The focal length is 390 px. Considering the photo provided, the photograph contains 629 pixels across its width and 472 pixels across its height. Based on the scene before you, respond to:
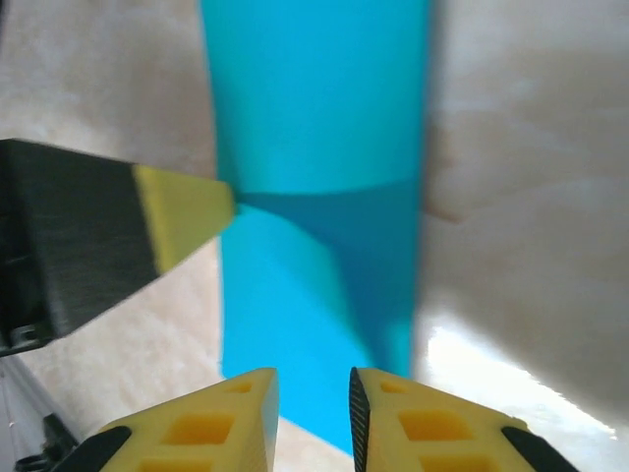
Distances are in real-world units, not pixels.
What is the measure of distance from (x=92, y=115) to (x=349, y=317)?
0.655 ft

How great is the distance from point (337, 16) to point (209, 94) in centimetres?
6.6

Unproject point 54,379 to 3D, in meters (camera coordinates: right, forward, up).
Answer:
(-0.262, 0.385, -0.140)

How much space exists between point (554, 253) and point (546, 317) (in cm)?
1.6

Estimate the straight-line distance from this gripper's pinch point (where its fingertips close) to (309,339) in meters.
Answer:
0.053

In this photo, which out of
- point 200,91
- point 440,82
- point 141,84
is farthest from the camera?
point 141,84

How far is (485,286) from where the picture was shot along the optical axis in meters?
0.102

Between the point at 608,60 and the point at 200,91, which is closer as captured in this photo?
the point at 608,60

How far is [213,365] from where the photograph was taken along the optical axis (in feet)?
0.632

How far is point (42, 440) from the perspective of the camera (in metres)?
0.460

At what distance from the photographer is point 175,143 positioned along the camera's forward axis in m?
0.179

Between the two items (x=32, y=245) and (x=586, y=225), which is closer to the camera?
(x=586, y=225)

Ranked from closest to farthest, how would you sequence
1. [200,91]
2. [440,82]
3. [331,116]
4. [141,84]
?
[440,82] → [331,116] → [200,91] → [141,84]

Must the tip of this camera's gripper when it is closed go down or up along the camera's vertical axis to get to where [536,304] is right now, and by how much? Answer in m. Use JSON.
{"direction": "up", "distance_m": 0.020}

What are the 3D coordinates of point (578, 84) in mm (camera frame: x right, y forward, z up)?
(56, 81, 33)

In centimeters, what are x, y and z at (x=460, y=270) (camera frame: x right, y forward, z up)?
(4.0, 10.5, -0.8)

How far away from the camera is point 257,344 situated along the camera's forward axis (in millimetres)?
165

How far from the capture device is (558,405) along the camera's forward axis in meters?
0.095

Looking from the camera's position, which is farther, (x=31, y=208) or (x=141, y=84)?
(x=141, y=84)

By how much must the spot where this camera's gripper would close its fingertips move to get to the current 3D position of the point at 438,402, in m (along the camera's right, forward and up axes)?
(0.022, -0.022, 0.005)

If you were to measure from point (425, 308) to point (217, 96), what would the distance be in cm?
11.3

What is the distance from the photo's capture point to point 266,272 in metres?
0.154

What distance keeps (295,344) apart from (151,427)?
0.297ft

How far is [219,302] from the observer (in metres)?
0.179

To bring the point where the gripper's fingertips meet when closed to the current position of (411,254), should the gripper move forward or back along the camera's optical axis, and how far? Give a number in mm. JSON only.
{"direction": "forward", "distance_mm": 20}

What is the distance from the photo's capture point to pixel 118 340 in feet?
0.867

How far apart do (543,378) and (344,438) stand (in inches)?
3.03
